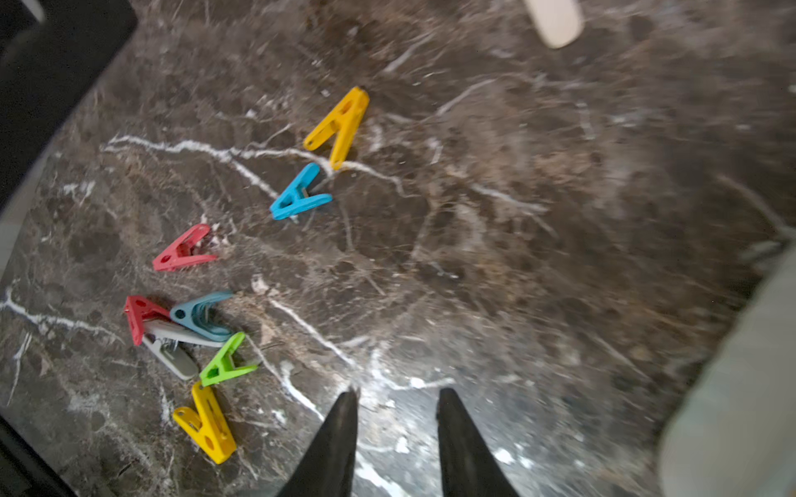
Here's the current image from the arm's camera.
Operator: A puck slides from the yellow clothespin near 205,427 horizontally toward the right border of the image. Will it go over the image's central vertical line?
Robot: Yes.
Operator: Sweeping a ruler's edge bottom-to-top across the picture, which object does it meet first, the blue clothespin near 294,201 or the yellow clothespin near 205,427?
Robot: The yellow clothespin.
